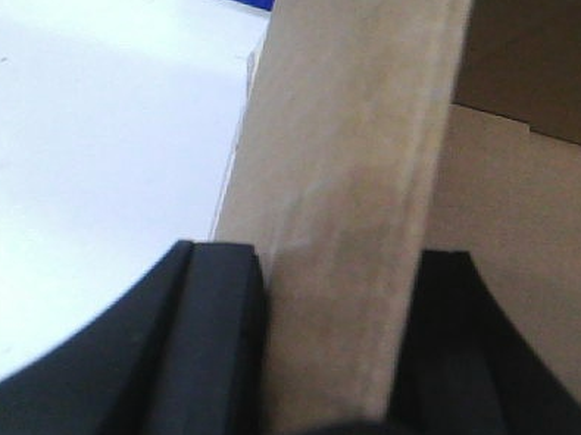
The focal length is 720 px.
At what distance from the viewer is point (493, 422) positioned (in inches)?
3.04

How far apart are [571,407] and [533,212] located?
0.970ft

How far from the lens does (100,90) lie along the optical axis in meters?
0.692

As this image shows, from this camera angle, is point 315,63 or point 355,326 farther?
point 315,63

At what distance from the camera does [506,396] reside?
0.267ft

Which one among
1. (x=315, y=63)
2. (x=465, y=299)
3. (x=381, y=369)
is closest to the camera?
(x=381, y=369)

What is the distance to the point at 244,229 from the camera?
0.520 feet

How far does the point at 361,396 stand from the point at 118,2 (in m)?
0.764

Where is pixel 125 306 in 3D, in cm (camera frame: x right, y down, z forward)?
(-2.0, 1.1, 9.3)

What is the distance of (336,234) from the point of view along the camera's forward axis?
83 mm

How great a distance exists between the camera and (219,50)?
0.766m

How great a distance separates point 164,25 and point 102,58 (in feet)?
0.292

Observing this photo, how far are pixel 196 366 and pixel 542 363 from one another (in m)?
0.040

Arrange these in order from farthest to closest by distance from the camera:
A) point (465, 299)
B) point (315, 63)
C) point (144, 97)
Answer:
point (144, 97) → point (315, 63) → point (465, 299)

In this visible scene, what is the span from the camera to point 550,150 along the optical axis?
373 millimetres

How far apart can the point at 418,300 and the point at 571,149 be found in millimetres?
312

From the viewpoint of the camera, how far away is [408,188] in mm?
74

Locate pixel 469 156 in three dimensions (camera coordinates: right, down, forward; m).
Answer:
(0.090, -0.031, 0.364)

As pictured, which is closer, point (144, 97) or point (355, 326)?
point (355, 326)

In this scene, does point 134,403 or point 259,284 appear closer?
point 134,403

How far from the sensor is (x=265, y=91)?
0.734ft

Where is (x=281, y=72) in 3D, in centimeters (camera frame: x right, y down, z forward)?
(-0.2, -3.7, 18.3)

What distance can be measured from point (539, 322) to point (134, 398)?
302mm
